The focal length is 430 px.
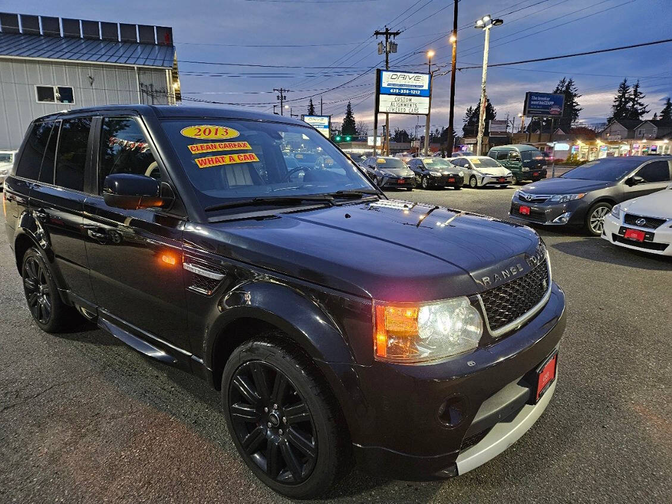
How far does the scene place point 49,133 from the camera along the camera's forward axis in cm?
363

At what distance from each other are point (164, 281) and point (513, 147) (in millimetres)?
25454

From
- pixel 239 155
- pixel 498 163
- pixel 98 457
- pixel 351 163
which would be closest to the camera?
pixel 98 457

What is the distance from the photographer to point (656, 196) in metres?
6.89

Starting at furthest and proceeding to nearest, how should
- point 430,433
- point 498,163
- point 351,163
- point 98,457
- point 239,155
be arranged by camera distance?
point 498,163 → point 351,163 → point 239,155 → point 98,457 → point 430,433

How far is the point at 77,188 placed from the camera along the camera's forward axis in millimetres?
3123

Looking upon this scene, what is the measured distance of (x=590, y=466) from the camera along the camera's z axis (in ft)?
7.44

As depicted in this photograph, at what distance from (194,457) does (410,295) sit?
1.56m

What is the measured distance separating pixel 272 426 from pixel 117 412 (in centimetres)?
127

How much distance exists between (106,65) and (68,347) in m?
26.2

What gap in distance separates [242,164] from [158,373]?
169 centimetres

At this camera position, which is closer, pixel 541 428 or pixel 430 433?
pixel 430 433

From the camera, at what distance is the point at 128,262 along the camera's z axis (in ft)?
8.66

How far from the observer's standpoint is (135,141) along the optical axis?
2697 mm

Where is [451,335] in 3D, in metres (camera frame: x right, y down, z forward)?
(0.46, 0.33, 1.71)

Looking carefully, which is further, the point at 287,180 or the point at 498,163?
the point at 498,163

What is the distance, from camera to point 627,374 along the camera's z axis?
10.6ft

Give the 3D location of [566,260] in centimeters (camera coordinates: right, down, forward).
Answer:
(354, 14, 665)

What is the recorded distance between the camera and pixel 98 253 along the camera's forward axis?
2877 mm

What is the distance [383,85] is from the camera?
34438 mm

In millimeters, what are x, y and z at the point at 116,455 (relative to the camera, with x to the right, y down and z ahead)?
(-1180, 1097, 2328)

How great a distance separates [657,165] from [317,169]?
8.84 metres

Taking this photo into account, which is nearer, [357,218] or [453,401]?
[453,401]
